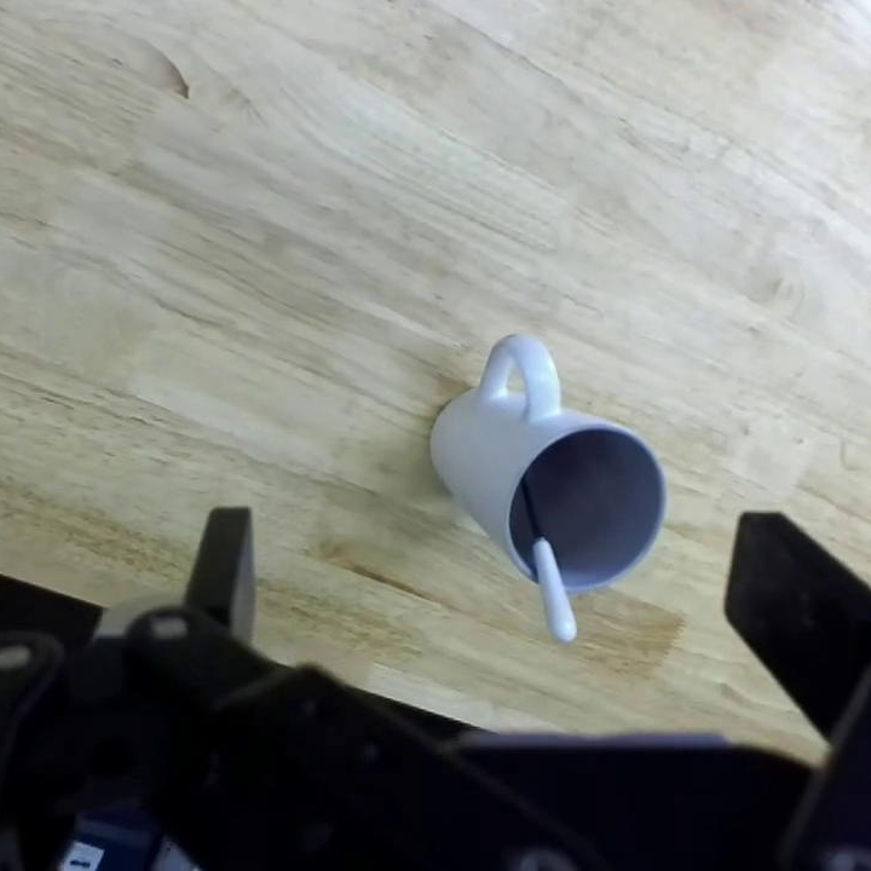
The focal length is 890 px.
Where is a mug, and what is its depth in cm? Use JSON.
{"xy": [485, 453], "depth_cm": 44.5}
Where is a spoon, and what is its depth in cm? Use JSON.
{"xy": [554, 594], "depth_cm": 40.0}
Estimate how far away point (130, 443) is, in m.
0.489
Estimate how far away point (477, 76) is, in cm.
48.1
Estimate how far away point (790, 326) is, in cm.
56.5
